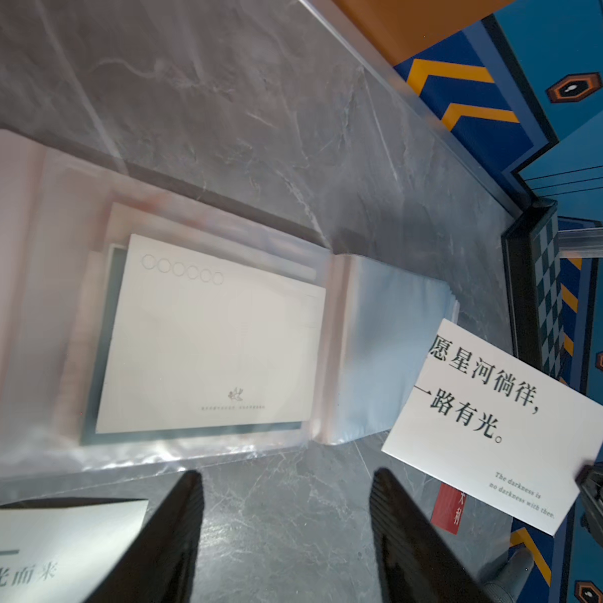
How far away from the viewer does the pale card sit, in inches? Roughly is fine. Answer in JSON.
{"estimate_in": 8}
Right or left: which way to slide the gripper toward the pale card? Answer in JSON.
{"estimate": "left"}
